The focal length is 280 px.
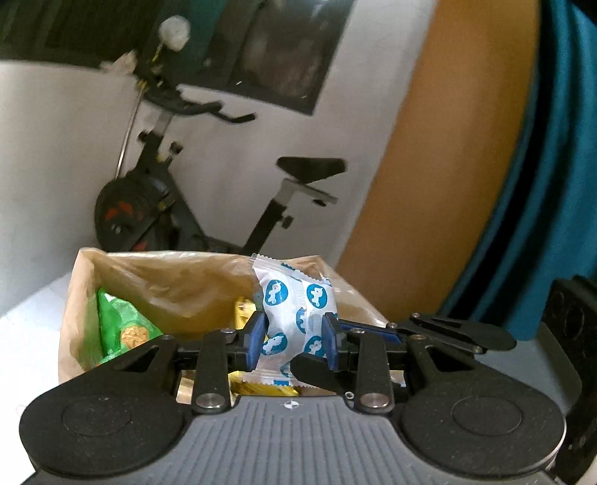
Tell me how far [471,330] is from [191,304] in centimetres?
27.4

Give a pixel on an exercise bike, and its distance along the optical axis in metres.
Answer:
[179,209], 1.039 metres

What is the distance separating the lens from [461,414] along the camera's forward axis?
0.047 m

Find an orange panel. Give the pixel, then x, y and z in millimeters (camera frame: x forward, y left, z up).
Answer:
(440,149), at (531, -320, 226)

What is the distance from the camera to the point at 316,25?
998 millimetres

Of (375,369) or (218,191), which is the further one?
(218,191)

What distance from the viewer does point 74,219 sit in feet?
3.312

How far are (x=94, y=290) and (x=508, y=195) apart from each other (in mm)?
795

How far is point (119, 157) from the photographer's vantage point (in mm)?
1190

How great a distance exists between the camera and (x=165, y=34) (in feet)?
3.362

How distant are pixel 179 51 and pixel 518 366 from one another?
1735 mm

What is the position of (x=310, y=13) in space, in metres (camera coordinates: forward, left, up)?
(0.985, -0.068, 1.159)

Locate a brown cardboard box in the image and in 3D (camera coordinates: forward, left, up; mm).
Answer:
(175,284), at (281, 130, -35)

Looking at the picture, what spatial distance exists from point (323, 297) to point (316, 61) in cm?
126.6

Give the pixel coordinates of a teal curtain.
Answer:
(552,187)

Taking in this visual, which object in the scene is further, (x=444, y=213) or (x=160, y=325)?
(x=444, y=213)

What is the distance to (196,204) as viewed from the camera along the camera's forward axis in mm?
1309

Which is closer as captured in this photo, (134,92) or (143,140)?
(143,140)

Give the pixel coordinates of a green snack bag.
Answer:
[119,328]

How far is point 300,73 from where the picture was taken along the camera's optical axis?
42.97 inches

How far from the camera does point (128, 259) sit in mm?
247

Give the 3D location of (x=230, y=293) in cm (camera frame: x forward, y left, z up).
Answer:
(32.0, 7.7, -4.9)
